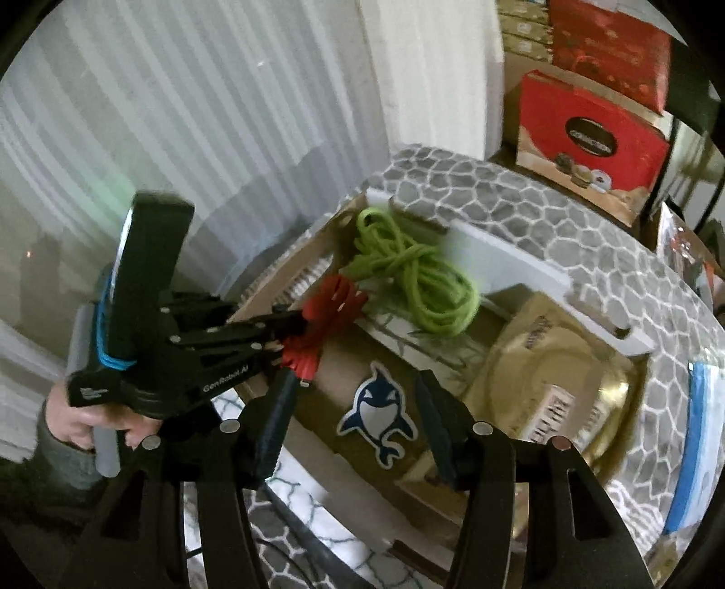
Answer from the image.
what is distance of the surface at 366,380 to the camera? ~19.1 cm
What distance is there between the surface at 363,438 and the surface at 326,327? ~8.0 cm
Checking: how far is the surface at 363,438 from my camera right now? ~17.1 cm
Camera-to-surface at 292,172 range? ~41.8 cm
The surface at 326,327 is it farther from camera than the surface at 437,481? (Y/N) Y
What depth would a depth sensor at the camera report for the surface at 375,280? ~22.6 cm
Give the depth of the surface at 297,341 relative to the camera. ~19.1 cm
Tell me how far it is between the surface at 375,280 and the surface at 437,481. ~15.9 cm
